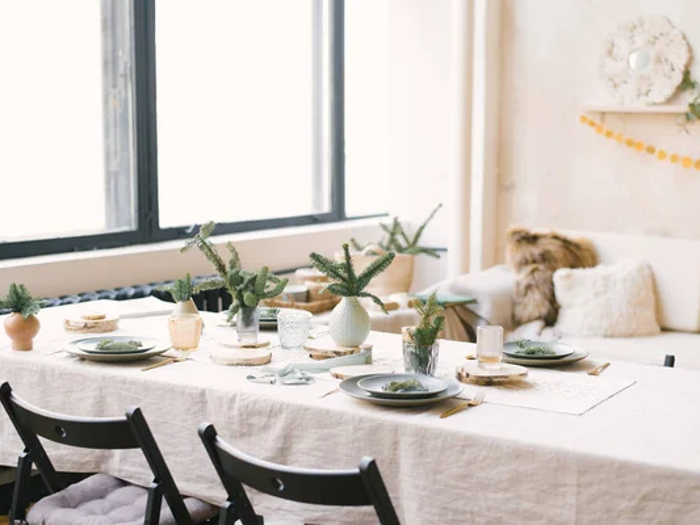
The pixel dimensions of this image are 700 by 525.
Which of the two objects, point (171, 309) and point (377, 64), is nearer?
point (171, 309)

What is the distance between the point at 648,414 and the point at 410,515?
57 cm

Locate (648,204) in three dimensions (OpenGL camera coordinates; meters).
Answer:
(1.57, 0.31, -5.50)

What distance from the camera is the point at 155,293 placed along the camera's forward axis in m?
4.41

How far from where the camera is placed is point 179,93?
5.02m

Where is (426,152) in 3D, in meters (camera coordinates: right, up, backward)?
(0.46, 0.66, -6.25)

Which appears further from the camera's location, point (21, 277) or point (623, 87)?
point (623, 87)

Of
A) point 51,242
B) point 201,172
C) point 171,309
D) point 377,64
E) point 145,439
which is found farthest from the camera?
point 377,64

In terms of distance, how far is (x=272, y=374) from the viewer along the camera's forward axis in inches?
103

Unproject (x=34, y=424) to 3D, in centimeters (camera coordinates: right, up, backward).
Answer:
(-72, -37, -237)

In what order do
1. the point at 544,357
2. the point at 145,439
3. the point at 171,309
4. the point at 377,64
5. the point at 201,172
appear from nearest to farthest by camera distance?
the point at 145,439, the point at 544,357, the point at 171,309, the point at 201,172, the point at 377,64

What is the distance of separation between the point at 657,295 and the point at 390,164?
2049 mm

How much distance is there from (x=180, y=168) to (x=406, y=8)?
1959 mm

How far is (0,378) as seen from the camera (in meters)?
2.83

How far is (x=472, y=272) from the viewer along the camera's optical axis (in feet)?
19.0

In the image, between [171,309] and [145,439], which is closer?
[145,439]

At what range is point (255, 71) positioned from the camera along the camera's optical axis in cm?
554

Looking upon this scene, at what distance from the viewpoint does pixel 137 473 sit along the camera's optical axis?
2582 millimetres

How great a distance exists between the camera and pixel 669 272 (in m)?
4.91

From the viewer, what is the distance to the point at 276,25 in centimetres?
567

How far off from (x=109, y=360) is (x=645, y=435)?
1.40 metres

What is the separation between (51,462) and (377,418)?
98 centimetres

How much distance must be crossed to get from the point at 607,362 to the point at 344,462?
0.90 metres
